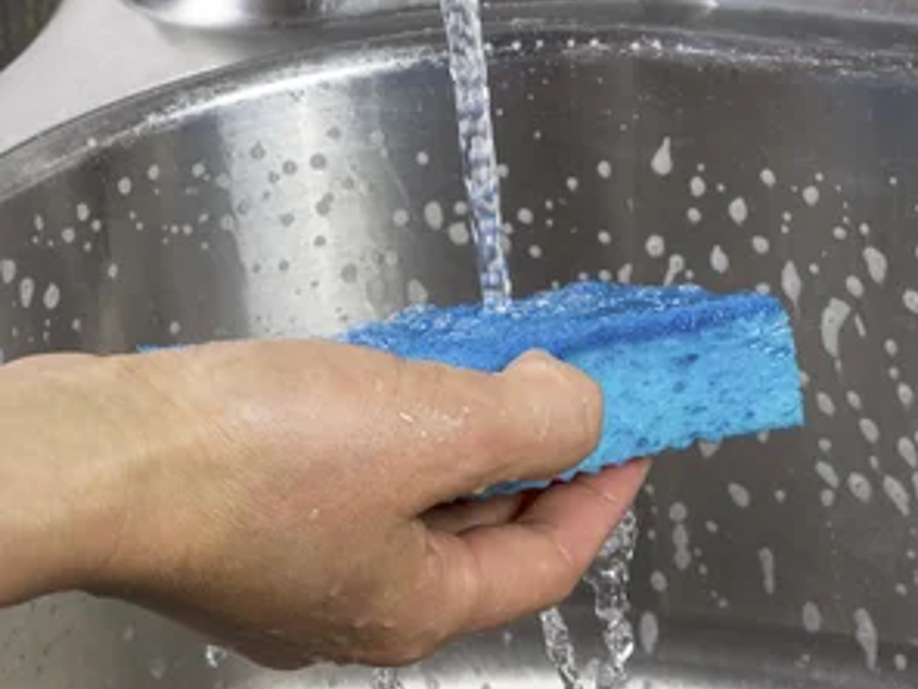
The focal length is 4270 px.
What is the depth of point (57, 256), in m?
1.06
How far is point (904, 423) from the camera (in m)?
1.08
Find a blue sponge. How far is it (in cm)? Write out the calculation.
Position in the image: (631, 358)
Opposite edges: (348, 333), (798, 383)
Span in pixels = sqrt((798 - 348)^2 + (383 - 333)^2) = 453 px
Real span: about 9.7 cm
Depth = focal length * real span / span in pixels = 4270 * 9.7 / 453 = 91.4 cm
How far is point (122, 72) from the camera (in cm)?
108.8
